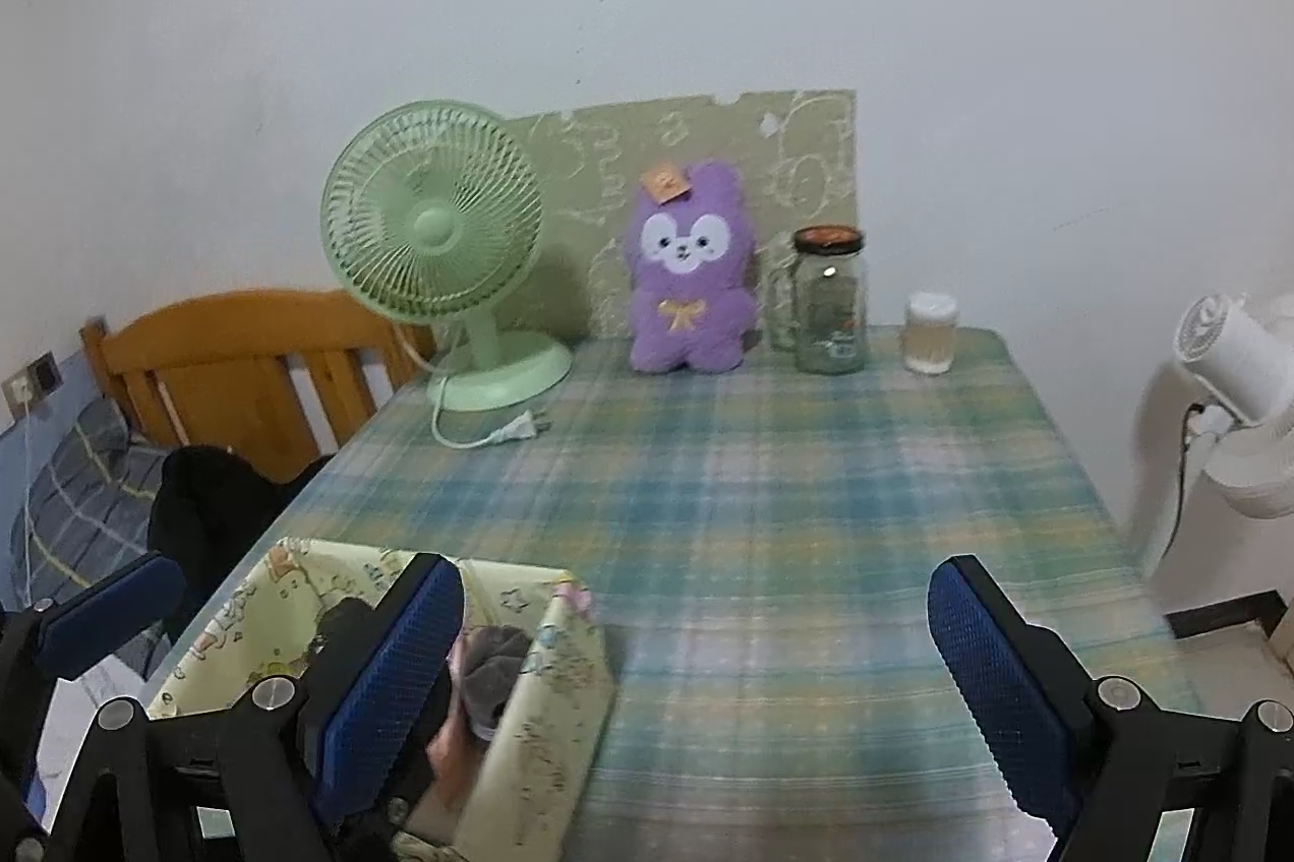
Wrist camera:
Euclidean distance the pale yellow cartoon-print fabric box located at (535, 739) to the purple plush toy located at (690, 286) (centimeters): 48.9
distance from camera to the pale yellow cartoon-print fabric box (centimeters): 21.7
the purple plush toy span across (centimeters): 13.1
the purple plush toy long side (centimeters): 21.9
